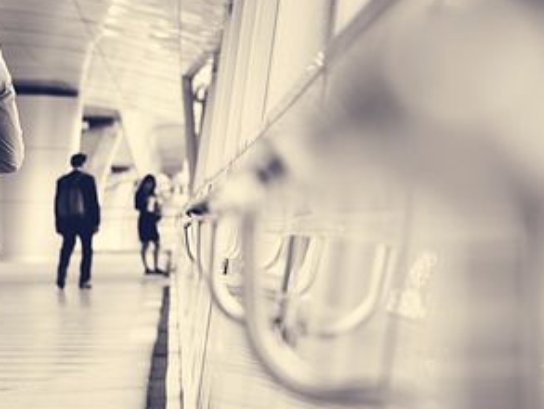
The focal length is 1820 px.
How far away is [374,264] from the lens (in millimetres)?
1302

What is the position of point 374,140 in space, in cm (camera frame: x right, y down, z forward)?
(7, -4, 126)

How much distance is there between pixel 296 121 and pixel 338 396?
1.52 ft

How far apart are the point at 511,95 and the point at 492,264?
0.09 meters

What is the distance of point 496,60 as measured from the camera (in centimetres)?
85

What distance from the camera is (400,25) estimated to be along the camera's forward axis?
108 centimetres

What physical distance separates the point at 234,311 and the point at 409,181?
6.69 ft

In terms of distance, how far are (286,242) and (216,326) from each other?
2252 millimetres

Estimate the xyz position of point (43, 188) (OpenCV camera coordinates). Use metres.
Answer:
(-5.61, -0.38, 45.12)

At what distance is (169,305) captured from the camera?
2053 centimetres

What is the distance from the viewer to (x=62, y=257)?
25.9m

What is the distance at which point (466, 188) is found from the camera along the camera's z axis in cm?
94

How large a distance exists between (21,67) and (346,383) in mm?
36392

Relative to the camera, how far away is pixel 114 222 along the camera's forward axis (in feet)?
260

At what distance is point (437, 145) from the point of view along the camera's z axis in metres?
1.01

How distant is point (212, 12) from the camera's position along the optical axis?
82.9 feet

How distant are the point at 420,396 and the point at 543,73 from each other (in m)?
0.35

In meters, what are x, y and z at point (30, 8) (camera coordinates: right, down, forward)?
(-3.32, -2.70, 25.34)
